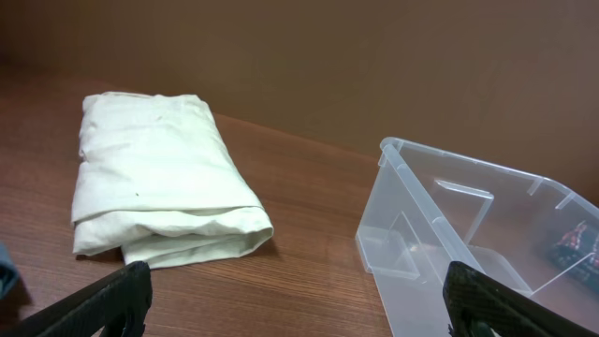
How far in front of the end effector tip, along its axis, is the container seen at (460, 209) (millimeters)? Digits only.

265

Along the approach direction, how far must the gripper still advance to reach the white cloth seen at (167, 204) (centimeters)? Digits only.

17.6

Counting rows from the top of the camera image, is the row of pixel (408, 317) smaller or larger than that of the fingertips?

larger

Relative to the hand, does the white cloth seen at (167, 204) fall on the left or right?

left

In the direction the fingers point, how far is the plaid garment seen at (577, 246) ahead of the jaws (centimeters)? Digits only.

21.3

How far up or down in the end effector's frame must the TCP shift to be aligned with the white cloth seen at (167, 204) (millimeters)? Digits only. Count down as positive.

87

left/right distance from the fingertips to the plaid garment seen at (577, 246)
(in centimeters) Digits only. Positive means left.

-33.2

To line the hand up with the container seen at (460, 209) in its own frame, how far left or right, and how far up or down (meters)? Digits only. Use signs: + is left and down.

(-0.213, 0.151)

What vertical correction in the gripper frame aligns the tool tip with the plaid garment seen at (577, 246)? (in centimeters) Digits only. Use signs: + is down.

17.0

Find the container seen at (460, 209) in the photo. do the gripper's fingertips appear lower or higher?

lower

